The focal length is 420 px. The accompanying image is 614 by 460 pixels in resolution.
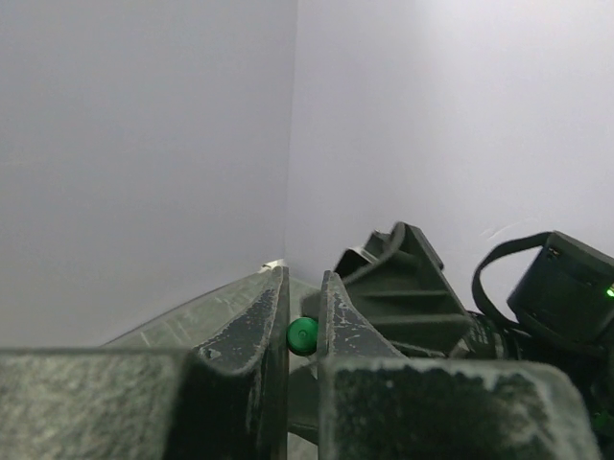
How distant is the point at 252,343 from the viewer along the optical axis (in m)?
0.08

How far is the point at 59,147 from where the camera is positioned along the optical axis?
1.822 feet

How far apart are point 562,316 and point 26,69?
60.1 cm

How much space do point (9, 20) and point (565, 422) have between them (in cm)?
62.2

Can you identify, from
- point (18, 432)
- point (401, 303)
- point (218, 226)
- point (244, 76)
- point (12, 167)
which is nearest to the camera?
point (18, 432)

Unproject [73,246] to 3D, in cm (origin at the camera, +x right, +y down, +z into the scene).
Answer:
(-33.2, 2.4, 60.4)

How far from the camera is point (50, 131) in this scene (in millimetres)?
541

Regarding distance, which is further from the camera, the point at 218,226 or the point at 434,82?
the point at 218,226

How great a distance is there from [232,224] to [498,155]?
514 mm

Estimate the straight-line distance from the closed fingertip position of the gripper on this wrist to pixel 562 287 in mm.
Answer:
171

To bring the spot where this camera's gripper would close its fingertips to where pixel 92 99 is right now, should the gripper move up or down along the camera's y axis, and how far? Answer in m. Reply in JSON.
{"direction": "up", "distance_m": 0.195}

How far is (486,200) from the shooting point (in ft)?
2.27

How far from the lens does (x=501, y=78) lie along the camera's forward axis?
2.071ft

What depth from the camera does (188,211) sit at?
0.75m

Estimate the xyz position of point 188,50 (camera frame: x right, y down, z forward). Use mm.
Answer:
(-187, -285, 665)

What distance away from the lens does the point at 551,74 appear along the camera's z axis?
589 mm

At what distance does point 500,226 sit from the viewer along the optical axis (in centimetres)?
68.8

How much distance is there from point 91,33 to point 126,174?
0.20 metres

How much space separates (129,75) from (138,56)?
31 millimetres

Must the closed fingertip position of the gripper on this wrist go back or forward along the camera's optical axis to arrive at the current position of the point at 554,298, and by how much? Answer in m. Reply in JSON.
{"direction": "forward", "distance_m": 0.087}

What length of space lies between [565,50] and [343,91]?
378 mm

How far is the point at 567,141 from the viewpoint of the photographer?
59.8 centimetres

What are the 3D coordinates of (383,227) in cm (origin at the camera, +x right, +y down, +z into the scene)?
(15.4, -0.5, 82.6)

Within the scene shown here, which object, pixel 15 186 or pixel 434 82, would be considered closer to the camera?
pixel 15 186

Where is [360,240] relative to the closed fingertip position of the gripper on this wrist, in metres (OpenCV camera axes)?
(0.111, 0.003, 0.717)

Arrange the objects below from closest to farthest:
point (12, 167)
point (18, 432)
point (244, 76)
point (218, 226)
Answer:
point (18, 432) → point (12, 167) → point (244, 76) → point (218, 226)

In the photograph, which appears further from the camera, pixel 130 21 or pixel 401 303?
pixel 130 21
